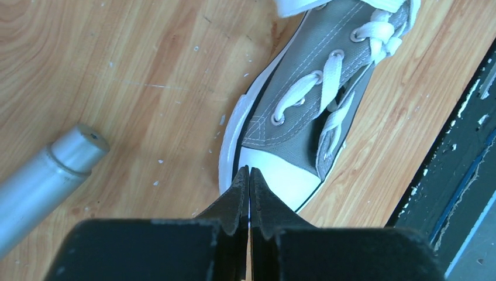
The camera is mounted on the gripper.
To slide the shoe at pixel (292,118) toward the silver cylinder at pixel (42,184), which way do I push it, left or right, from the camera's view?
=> left
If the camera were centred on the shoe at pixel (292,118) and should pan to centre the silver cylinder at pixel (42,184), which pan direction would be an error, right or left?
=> right
